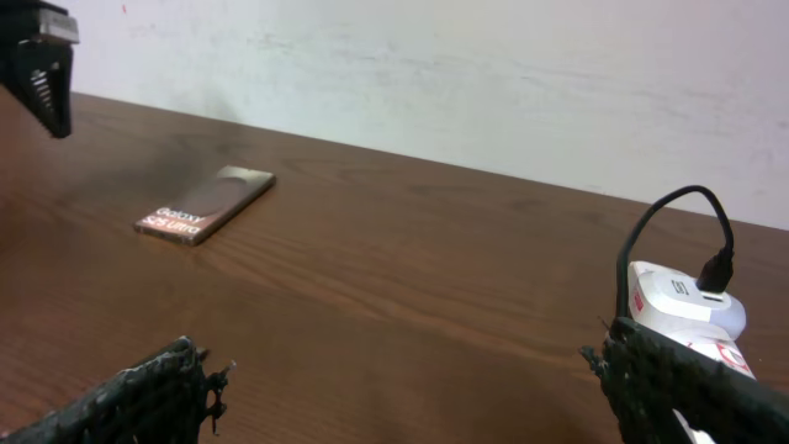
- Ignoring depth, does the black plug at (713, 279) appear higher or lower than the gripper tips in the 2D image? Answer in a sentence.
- In the 2D image, the black plug at (713, 279) appears higher than the gripper tips.
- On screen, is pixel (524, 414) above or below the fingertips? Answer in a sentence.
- In the frame, pixel (524, 414) is below the fingertips.
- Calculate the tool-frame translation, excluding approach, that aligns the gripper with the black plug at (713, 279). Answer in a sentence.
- Shift 0.240 m right and 0.092 m down.
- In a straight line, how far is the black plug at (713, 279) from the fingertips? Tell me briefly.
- Looks like 0.314 m.
